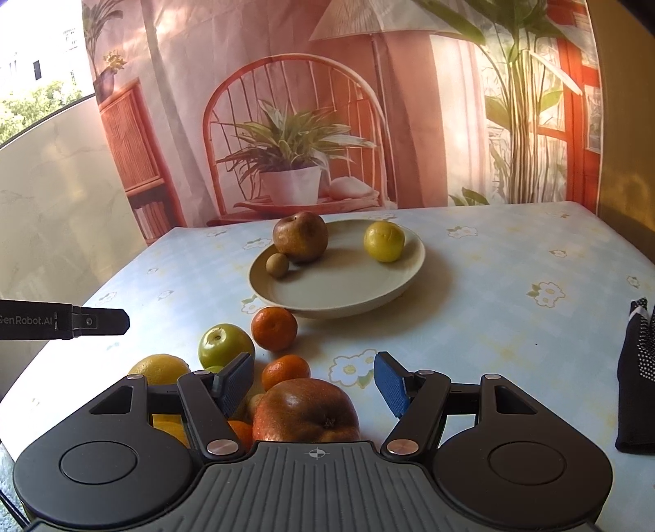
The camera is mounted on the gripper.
Distance of the mandarin at (274, 329) from the lens? Report lengths in inches.
9.9 inches or so.
Which is further off, the red apple at (305, 410) or the green apple at (224, 344)?
The green apple sits farther back.
open gripper how much for the yellow lemon at (384, 241)? Report lengths in inches.
About 1.8 inches, judging by the image.
The yellow citrus at (160, 368) from the brown apple at (301, 237), distance? Report lengths in inches.
Just about 8.4 inches.
